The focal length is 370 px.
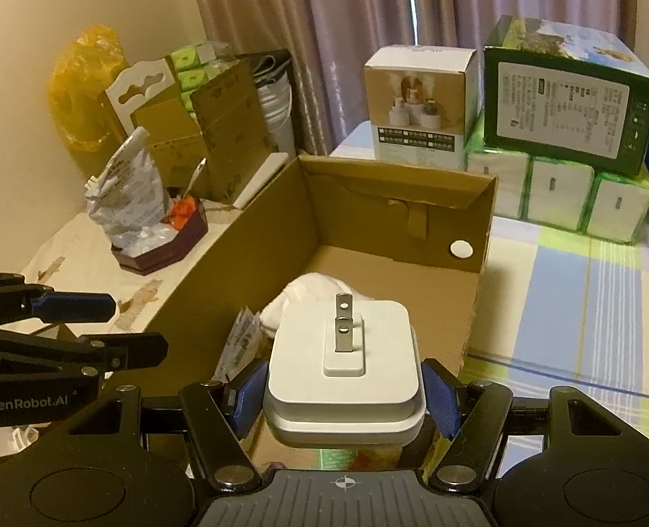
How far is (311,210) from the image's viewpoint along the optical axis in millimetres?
450

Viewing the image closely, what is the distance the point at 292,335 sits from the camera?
0.136 meters

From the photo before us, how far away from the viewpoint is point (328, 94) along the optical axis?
1.564m

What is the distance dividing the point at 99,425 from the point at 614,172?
1.640 ft

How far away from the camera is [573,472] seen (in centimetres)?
4.8

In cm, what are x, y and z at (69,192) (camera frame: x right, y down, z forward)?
(-108.1, -30.5, 132.2)

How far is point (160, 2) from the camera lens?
1.394 metres

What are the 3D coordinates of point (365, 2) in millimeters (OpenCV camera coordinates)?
(147, -1030, 1231)

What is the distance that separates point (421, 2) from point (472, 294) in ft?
4.019

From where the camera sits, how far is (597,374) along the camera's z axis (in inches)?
11.22

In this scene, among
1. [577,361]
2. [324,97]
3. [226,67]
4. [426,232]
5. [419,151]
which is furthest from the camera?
[324,97]

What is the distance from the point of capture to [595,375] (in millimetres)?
285

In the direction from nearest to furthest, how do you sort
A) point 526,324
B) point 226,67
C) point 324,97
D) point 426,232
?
point 526,324 → point 426,232 → point 226,67 → point 324,97

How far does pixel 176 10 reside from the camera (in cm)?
149.2

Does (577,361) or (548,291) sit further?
(548,291)

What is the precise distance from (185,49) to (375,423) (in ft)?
4.733

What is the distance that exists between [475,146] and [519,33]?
17.0 cm

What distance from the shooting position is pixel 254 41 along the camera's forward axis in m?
1.565

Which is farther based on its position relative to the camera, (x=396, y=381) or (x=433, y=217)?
(x=433, y=217)

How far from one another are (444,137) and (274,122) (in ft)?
3.739

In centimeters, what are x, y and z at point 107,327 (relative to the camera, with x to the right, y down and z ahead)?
(-56.4, 16.1, 85.8)

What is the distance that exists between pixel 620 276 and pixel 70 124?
5.395 feet

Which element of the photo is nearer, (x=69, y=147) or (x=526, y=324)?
(x=526, y=324)
